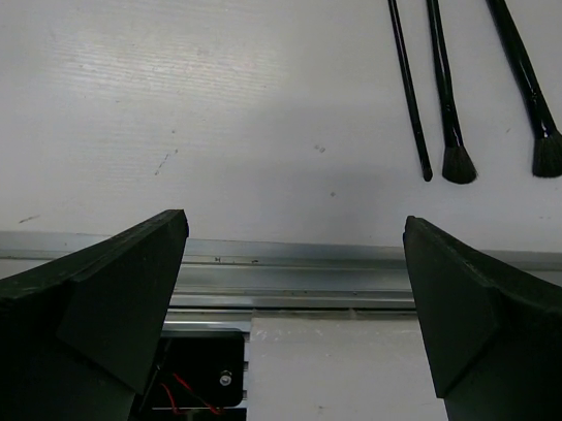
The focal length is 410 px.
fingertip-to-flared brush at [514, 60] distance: 27.6cm
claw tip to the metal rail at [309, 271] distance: 22.8cm
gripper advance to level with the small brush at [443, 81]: 18.7cm
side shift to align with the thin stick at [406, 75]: Right: 8.3cm
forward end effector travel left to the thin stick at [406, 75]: 19.0cm
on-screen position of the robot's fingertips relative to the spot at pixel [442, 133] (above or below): Below
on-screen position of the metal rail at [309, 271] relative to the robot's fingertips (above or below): Below
